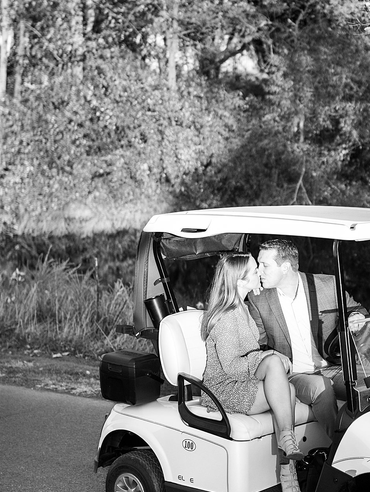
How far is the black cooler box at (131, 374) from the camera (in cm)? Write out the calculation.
Endpoints: (99, 381), (163, 381)
Real size ≈ 32.3 cm
Apparent size = 163 − 99 = 64 px
Focal length ≈ 930 px
Depth = focal length × real size / apparent size = 930 × 32.3 / 64 = 469.4 cm
